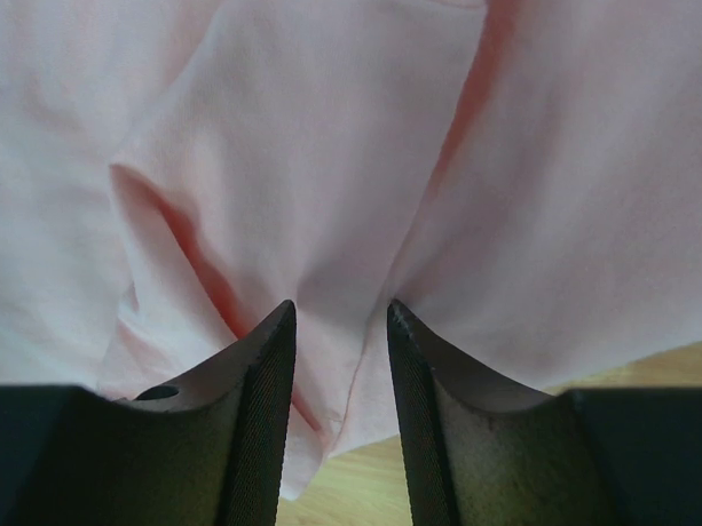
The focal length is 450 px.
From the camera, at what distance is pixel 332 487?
215 mm

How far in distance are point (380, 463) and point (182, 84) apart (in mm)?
168

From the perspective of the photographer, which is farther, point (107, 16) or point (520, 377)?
point (520, 377)

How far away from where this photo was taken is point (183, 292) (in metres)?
0.138

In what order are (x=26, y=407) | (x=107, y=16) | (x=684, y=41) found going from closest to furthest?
1. (x=26, y=407)
2. (x=684, y=41)
3. (x=107, y=16)

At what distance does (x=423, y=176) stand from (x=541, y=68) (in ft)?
0.128

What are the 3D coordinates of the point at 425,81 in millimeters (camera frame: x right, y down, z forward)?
(19, -46, 112)

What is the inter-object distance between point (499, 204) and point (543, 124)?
23 mm

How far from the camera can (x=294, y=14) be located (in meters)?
0.110

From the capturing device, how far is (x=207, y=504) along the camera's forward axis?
63 millimetres

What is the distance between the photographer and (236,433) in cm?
6.9

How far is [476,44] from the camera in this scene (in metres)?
0.105

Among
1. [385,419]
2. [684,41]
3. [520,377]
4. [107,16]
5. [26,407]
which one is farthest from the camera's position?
[385,419]

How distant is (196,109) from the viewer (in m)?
0.128

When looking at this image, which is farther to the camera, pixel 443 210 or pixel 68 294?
pixel 68 294

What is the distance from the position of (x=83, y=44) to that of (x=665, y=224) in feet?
0.576

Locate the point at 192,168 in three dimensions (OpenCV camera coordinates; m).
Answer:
(-0.050, -0.030, 0.138)

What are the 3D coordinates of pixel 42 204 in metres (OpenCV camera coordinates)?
(-0.124, -0.024, 0.174)

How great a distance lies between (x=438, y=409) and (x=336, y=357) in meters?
0.099

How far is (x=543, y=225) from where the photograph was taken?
12.2 centimetres

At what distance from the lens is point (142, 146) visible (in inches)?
5.36

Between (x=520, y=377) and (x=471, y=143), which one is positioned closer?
(x=471, y=143)

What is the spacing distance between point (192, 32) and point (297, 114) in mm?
38
